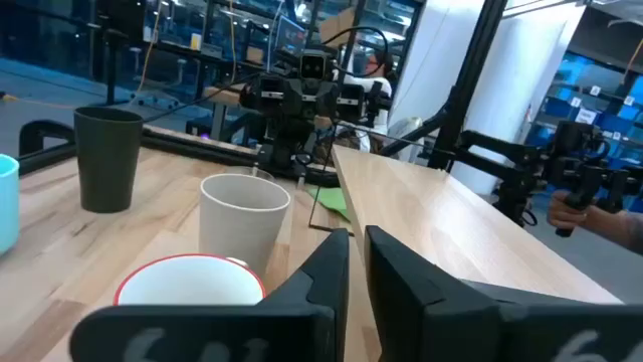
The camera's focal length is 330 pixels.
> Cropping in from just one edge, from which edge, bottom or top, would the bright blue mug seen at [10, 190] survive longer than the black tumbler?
top
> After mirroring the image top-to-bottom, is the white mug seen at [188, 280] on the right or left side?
left
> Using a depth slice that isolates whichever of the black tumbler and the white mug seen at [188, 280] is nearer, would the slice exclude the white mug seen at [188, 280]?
no
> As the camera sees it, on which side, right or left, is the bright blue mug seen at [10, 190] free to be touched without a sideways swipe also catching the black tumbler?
left
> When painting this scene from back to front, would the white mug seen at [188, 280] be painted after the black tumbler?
yes
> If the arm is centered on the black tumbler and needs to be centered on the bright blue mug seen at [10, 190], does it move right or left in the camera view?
left
